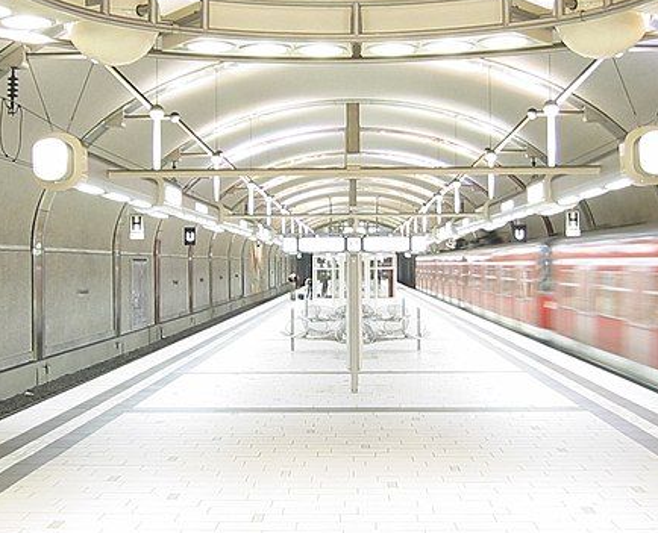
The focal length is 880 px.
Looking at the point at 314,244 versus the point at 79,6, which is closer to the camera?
the point at 79,6

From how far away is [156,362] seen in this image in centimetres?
1592

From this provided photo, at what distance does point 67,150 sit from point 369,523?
4.69m

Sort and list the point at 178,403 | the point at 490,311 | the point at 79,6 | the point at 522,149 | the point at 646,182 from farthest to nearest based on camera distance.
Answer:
1. the point at 490,311
2. the point at 522,149
3. the point at 178,403
4. the point at 646,182
5. the point at 79,6

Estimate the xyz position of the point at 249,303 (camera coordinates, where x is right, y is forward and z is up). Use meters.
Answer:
(-3.75, 41.68, -1.75)

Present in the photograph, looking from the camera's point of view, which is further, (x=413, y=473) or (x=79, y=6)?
(x=413, y=473)

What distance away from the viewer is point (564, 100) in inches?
576

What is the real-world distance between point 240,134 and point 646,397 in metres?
12.1

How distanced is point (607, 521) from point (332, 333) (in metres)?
13.2

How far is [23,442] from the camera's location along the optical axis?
8.93 m

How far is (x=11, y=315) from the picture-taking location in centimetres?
1345

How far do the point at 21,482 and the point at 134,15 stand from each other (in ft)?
14.0

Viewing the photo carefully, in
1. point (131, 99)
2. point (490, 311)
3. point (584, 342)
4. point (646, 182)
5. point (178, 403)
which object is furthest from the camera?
point (490, 311)

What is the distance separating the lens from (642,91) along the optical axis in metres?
12.9

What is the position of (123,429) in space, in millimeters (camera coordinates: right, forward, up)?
(-2216, 9591, -1761)

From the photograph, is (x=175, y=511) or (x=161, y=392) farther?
(x=161, y=392)

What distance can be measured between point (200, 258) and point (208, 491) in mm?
22334

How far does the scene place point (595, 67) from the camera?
36.5ft

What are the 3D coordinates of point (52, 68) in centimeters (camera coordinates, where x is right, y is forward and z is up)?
(-347, 1116, 249)

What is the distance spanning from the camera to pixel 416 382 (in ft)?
42.5

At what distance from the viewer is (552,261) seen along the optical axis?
18568 mm

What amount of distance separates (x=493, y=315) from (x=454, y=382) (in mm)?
13490

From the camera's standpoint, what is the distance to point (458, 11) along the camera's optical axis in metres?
5.17
